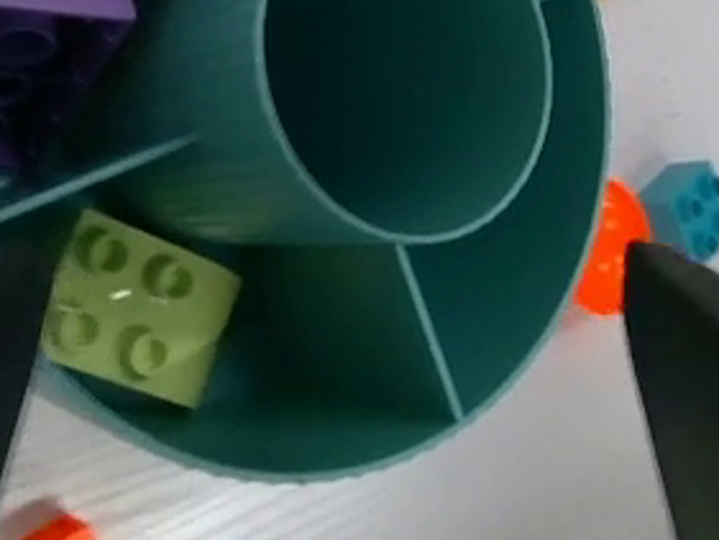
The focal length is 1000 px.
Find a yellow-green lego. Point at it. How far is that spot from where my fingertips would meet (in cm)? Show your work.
Where the fingertips would meet: pixel (325, 264), depth ≈ 14.9 cm
Yellow-green lego: pixel (139, 308), depth ≈ 21.1 cm
Forward = object depth − fingertip depth = 21.1 − 14.9 = 6.2 cm
Right of the fingertips ≈ -4.2 cm
Down from the fingertips ≈ 1.6 cm
Total distance = √(forward² + right² + down²) = √(6.2² + (-4.2)² + 1.6²) = 7.7 cm
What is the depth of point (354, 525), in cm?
29.5
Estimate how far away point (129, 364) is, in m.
0.206
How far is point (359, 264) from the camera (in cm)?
20.7
